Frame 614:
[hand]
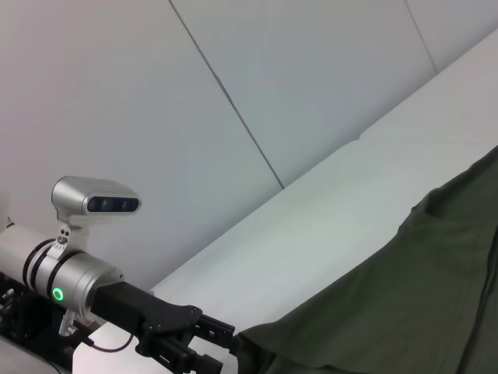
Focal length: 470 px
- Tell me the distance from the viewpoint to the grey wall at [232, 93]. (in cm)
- 82.9 centimetres.
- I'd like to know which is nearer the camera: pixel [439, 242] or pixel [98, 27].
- Pixel [439, 242].
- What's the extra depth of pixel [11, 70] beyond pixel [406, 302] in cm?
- 31.1 centimetres.
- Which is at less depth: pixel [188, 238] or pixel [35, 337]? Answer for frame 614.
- Pixel [188, 238].
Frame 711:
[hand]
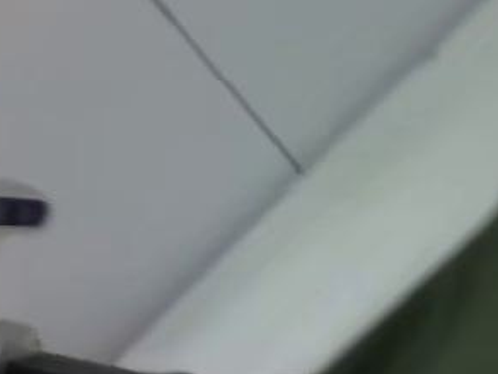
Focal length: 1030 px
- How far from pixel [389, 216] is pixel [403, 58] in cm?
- 31.6 centimetres.
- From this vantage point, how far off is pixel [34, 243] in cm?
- 90.5 centimetres.
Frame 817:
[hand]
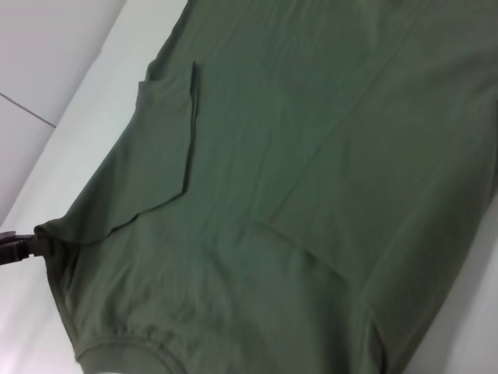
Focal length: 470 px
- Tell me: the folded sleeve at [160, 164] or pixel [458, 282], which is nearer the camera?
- Pixel [458, 282].
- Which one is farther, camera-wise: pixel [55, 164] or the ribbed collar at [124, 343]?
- Pixel [55, 164].
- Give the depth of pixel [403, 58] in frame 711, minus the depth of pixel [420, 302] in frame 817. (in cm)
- 78.0 centimetres.
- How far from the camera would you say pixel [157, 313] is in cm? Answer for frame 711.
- 93.7 centimetres.
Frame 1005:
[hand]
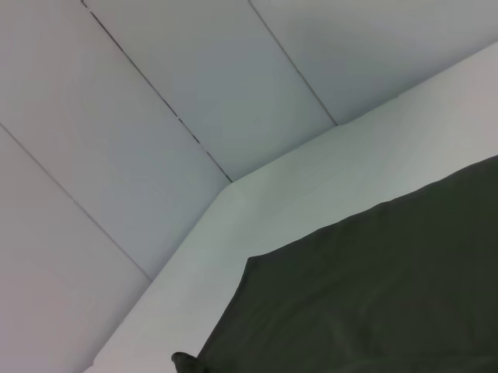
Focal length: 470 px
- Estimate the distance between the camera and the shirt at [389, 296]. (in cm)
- 45.0 centimetres.
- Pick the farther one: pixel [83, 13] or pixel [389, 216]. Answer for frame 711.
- Pixel [83, 13].
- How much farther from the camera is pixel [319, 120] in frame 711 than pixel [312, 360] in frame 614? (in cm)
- 56.9 centimetres.
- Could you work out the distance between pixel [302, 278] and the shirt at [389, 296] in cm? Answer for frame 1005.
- 15.8 centimetres.
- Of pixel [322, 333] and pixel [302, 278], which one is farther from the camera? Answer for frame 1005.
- Pixel [302, 278].
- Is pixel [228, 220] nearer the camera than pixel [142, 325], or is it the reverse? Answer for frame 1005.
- Pixel [142, 325].
